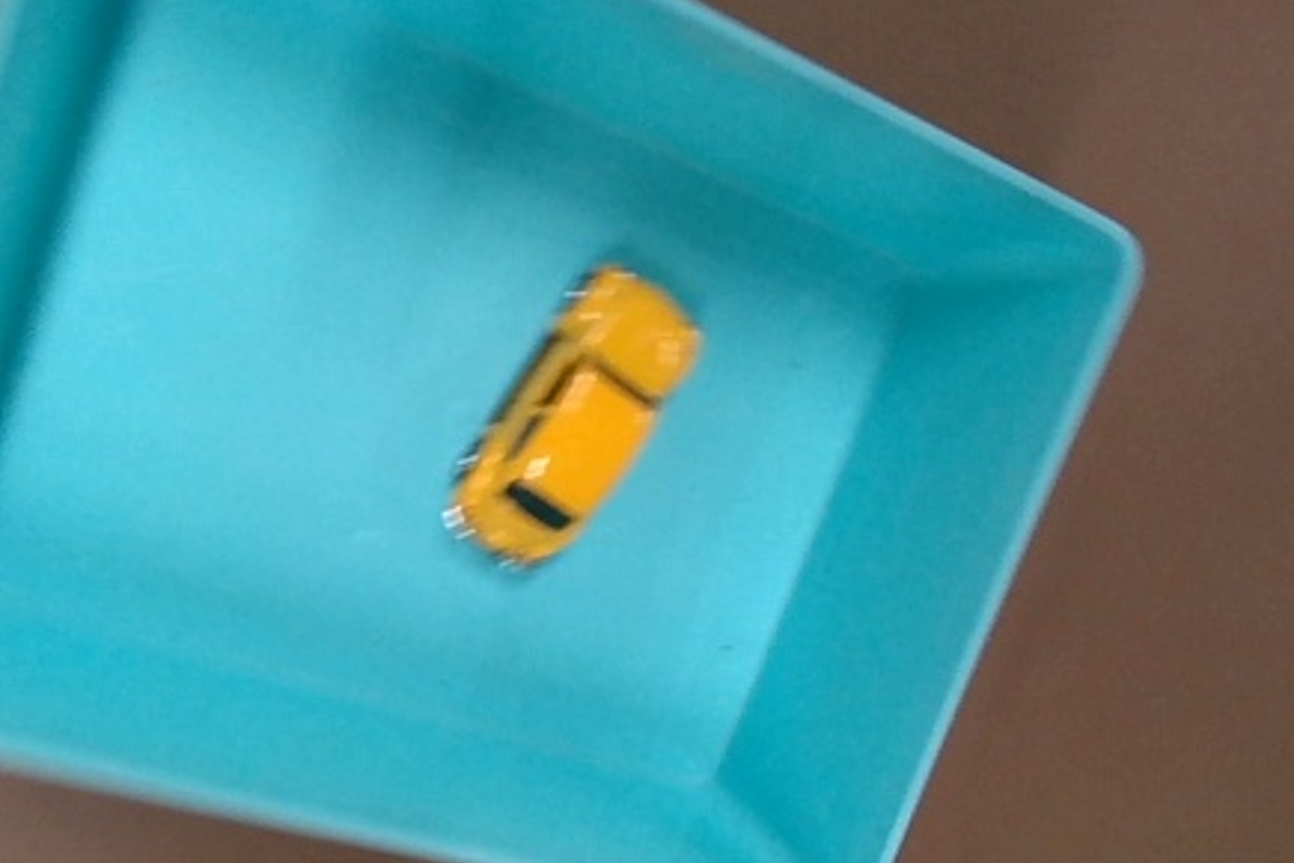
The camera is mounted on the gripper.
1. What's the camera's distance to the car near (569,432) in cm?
38 centimeters.
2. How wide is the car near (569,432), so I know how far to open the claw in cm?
5 centimeters.
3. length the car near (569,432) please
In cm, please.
11 centimeters.
